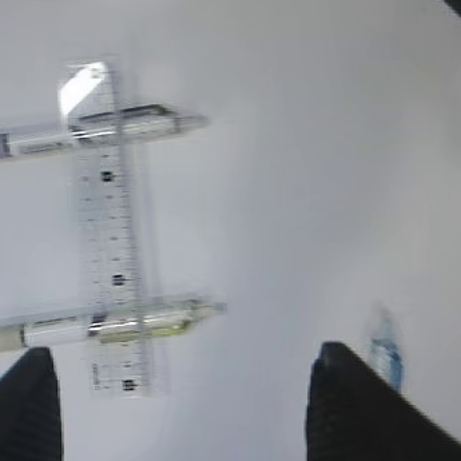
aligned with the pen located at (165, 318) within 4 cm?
no

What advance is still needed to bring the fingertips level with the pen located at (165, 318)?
16.8 cm

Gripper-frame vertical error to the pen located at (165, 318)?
9.7 cm down

